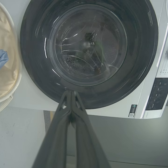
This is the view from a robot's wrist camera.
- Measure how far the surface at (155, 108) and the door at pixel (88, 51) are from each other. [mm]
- ~393 millimetres
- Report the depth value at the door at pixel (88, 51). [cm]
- ~49.9 centimetres
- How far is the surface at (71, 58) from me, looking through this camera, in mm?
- ~511 millimetres
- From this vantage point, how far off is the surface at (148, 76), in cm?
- ~48.1 centimetres
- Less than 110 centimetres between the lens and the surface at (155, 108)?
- yep
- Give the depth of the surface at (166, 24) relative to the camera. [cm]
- ~41.8 centimetres
